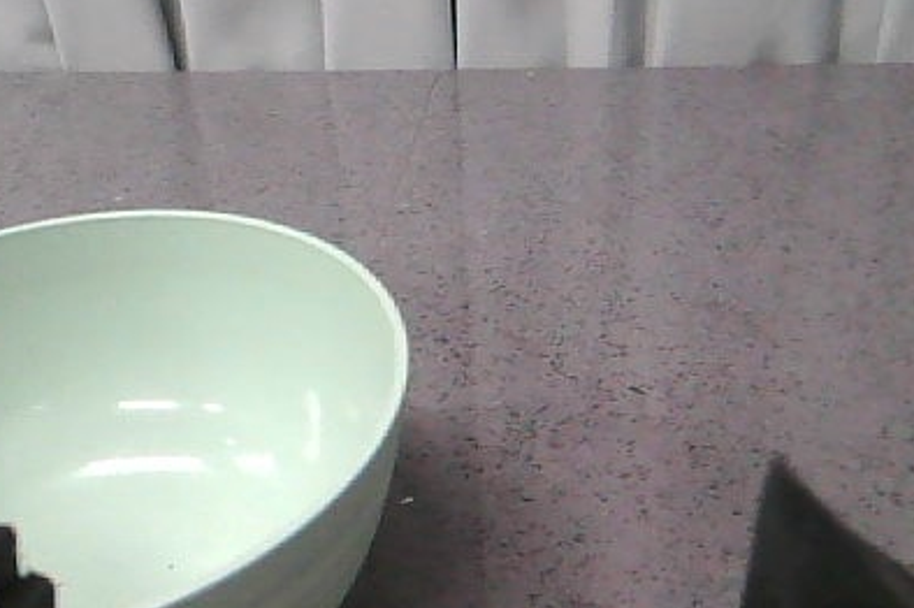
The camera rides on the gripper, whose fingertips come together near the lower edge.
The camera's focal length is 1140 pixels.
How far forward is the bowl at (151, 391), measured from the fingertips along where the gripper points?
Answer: 10.8 inches
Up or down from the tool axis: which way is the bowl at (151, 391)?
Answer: down
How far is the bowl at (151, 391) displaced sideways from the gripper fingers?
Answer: left by 3.3 inches
